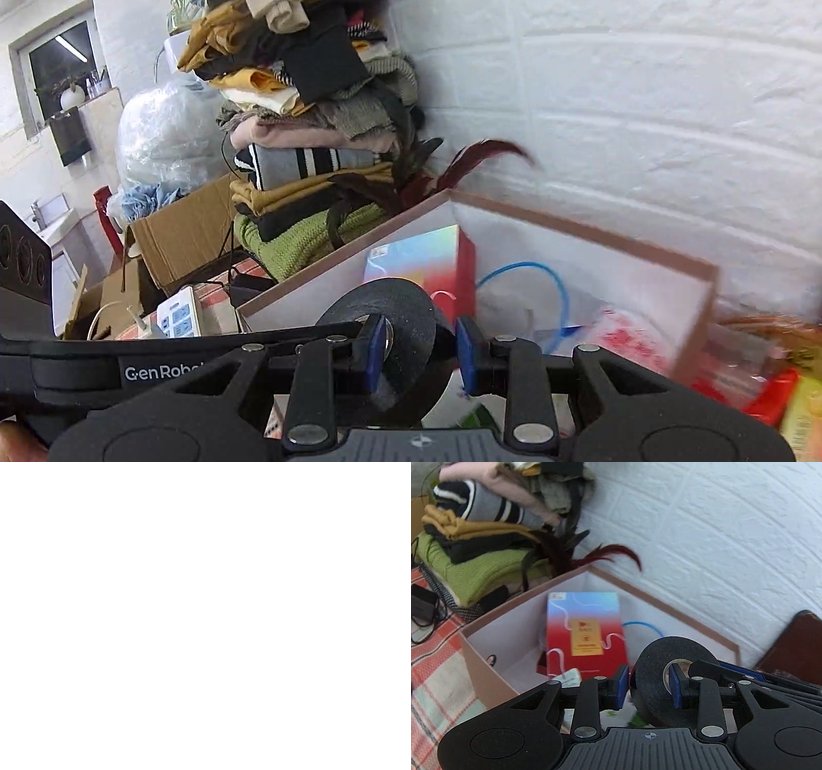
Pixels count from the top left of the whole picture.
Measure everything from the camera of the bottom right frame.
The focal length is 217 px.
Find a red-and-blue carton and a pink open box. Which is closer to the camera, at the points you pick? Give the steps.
Red-and-blue carton: pixel (584, 632), depth ≈ 26.7 cm
Pink open box: pixel (668, 609), depth ≈ 35.9 cm
Comparison: 26.7 < 35.9
Closer: red-and-blue carton
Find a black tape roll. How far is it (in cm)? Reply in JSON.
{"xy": [654, 678], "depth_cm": 14.1}
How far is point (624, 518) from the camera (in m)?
0.38
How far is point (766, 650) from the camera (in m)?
0.42
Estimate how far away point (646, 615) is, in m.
0.37
